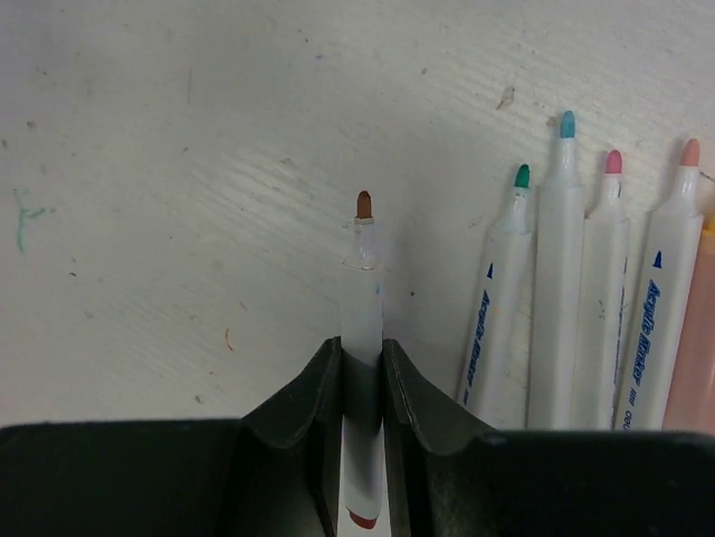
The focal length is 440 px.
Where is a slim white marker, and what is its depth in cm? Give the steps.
Position in the image: (505, 254)
Edge pixels: (478, 289), (517, 297)
Apparent size = √((517 − 478)² + (297 − 289)²) = 40 px
True size ≈ 1.2 cm
Depth = focal length × true size ÷ apparent size = 440 × 1.2 ÷ 40 = 13.2 cm
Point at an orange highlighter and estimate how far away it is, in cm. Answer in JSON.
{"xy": [690, 397], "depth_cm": 13.4}
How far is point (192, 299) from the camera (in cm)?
17.0
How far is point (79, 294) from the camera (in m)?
0.180
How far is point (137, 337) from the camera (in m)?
0.180
